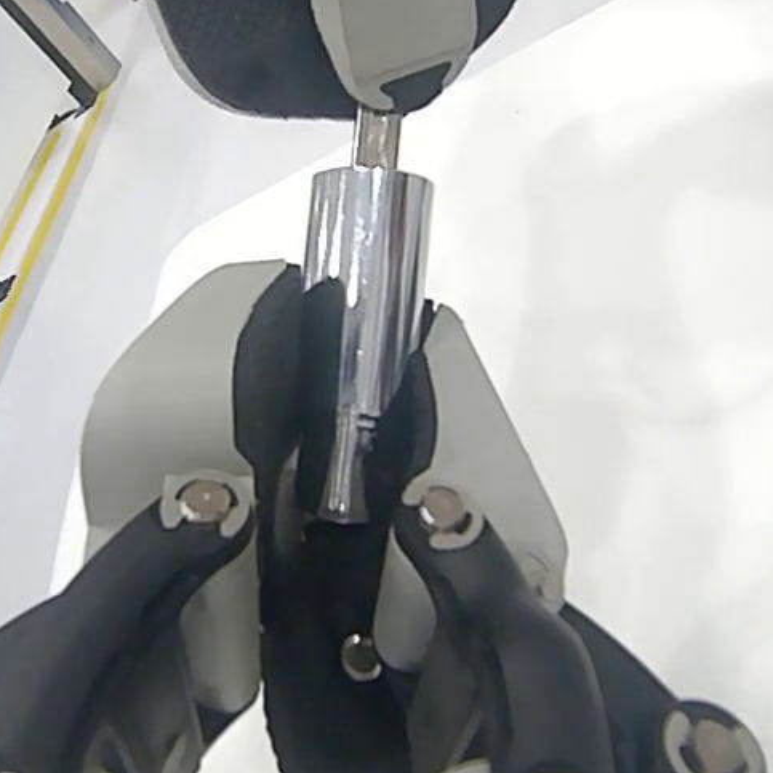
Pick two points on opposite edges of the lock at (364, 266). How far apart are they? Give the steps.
Actual size ≈ 6.1 cm
Endpoints: (341, 524), (379, 112)
Size in the image = √((379 - 341)² + (524 - 112)²) = 414 px
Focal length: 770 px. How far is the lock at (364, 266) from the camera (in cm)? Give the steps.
Depth = focal length · actual size / size in the image = 770 · 6.1 / 414 = 11.3 cm
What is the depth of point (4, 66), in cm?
356.2
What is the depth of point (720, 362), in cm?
37.0
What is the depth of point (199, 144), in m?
2.737
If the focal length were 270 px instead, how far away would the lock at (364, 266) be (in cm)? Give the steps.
Depth = focal length · actual size / size in the image = 270 · 6.1 / 414 = 4.0 cm
